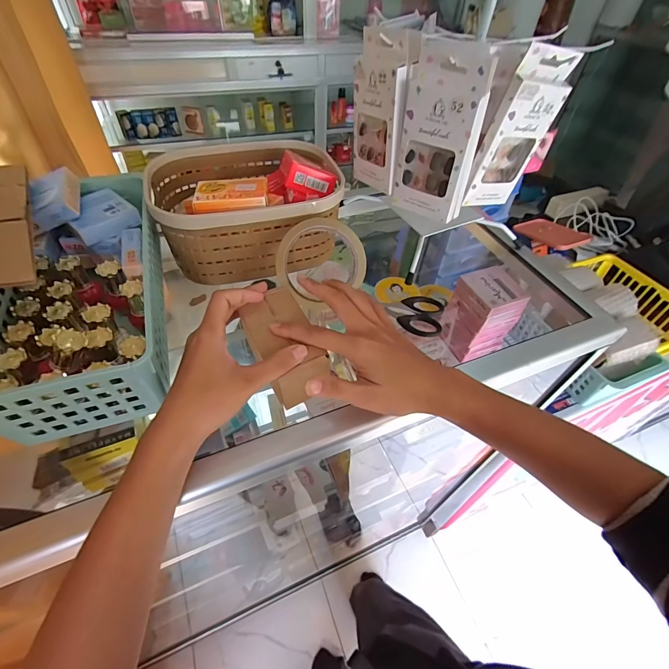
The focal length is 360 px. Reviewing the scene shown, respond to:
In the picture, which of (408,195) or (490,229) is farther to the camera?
(490,229)

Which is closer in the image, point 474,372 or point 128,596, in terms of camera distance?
point 128,596

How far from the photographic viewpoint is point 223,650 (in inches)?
39.32

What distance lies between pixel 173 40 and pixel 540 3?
1.752 metres

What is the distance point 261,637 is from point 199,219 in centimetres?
118.1

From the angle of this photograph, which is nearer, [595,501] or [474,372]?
[595,501]

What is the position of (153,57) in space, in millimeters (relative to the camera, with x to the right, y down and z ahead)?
(-696, -1062, 1365)

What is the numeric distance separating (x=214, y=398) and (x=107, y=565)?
11.8 centimetres

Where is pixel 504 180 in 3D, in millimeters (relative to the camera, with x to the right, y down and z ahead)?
(187, -170, 392)

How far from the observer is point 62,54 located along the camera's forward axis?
40.85 inches

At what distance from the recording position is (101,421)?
0.301 m

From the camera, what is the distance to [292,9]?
1454 millimetres

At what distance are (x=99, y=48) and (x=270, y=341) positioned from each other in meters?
1.618

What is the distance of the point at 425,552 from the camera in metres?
1.167

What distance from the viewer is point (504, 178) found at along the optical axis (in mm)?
391

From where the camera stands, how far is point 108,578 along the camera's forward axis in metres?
0.219

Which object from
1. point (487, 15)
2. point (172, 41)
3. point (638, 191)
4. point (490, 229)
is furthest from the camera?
point (172, 41)

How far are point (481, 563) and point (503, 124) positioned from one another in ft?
3.899

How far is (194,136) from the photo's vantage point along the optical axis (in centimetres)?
155.6

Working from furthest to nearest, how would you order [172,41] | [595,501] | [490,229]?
[172,41]
[490,229]
[595,501]

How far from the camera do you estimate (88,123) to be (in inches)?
45.17

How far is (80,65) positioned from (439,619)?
2210 mm

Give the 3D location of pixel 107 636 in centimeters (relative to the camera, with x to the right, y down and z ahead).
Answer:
(-13.6, 18.2, 21.4)
